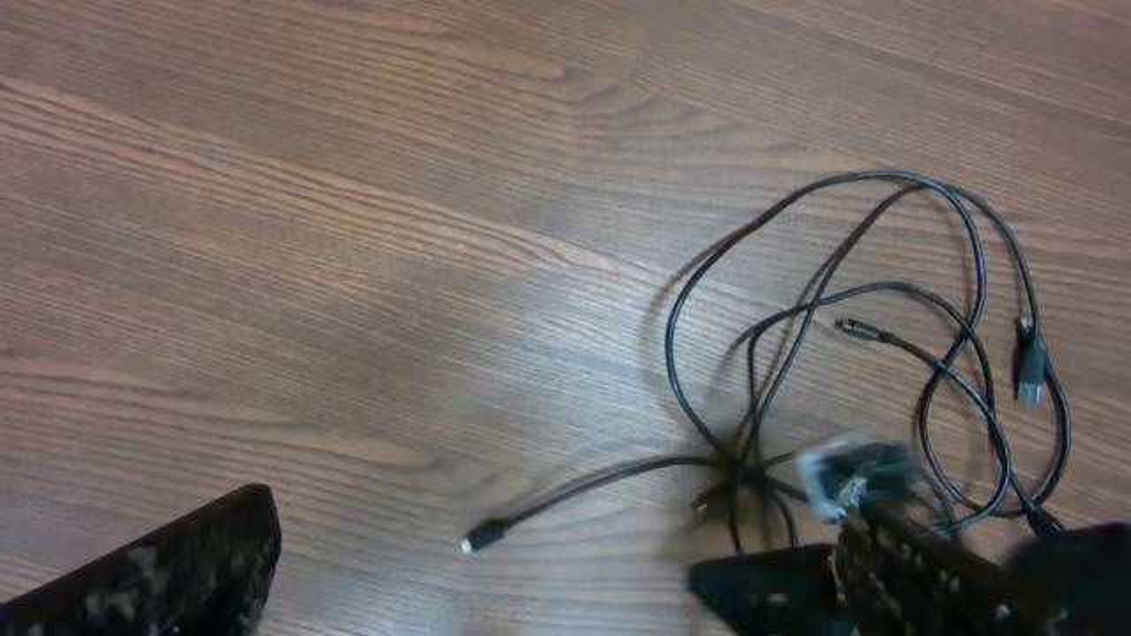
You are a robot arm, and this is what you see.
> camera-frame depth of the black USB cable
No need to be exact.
Approximately 422 millimeters.
